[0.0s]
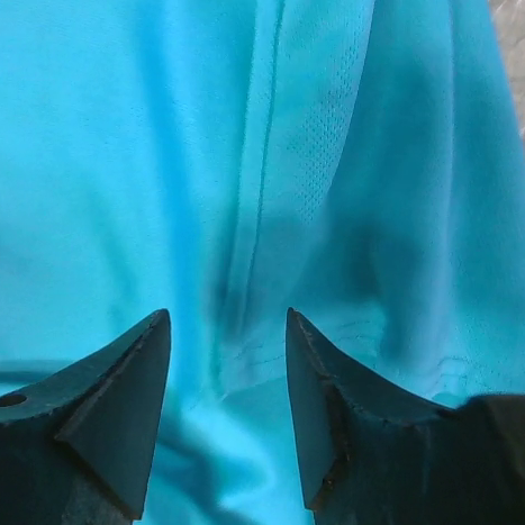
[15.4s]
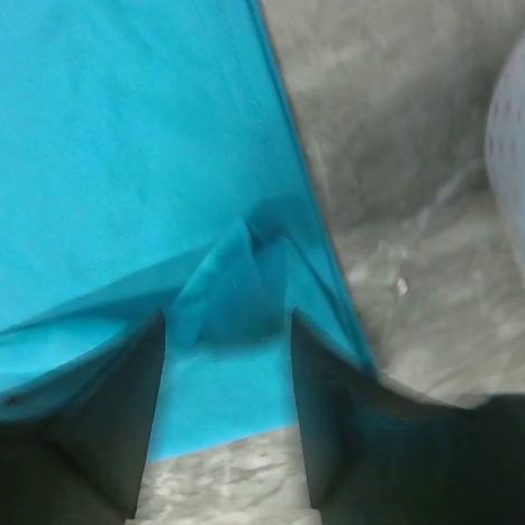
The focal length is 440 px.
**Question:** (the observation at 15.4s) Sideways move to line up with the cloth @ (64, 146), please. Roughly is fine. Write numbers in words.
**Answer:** Left: seven centimetres

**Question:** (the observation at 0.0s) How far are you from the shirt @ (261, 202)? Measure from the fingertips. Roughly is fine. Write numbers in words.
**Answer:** Five centimetres

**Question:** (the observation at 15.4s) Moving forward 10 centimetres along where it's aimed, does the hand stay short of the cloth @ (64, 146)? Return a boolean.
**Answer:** False

